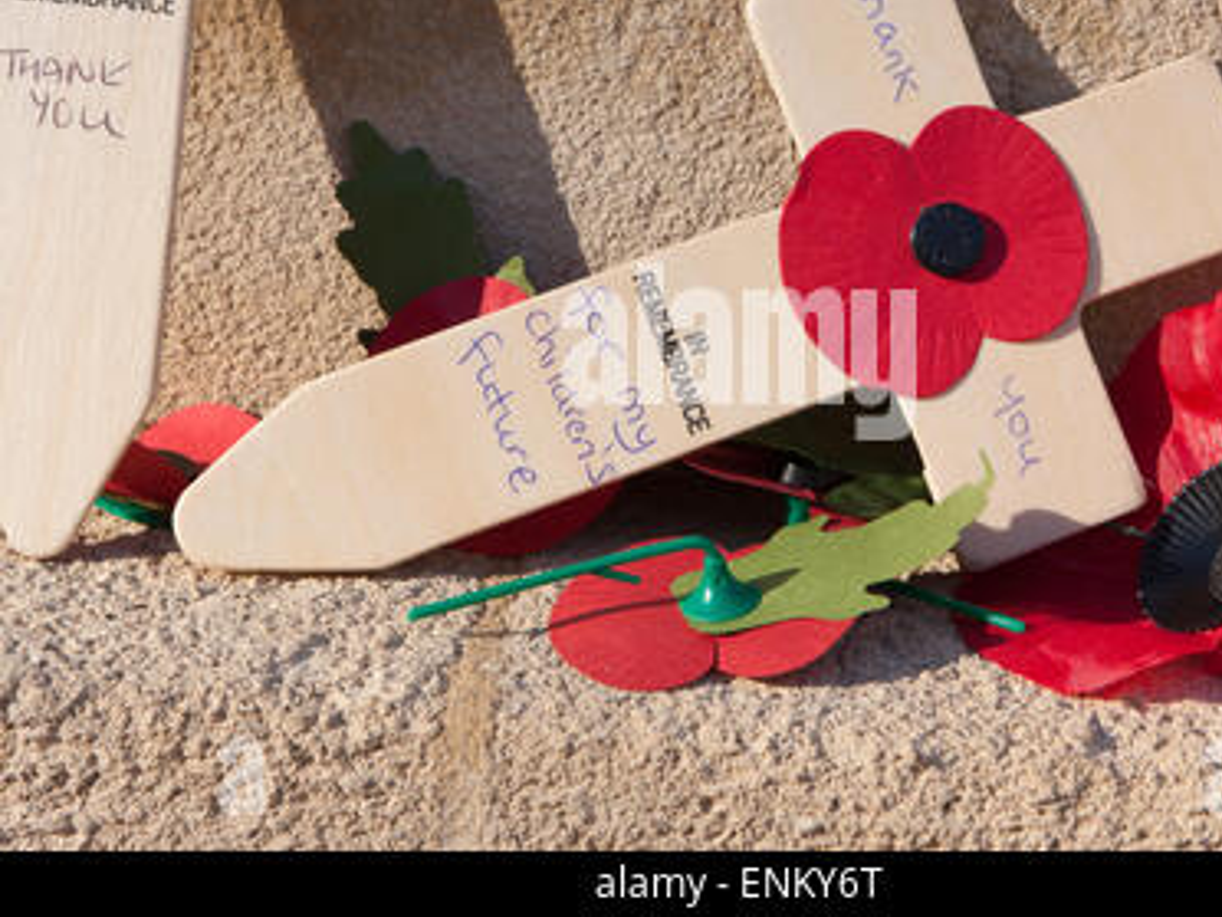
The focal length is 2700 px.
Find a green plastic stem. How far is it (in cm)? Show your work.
Pixel: (694, 606)
Edges: (412, 609), (757, 589)
Size in pixels = sqrt((757 - 412)^2 + (609 - 589)^2) = 346 px
True size: about 5.7 cm
Depth = focal length * true size / size in pixels = 2700 * 5.7 / 346 = 44.5 cm
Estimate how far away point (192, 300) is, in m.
0.509
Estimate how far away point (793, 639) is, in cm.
43.9
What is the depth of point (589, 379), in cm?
47.0
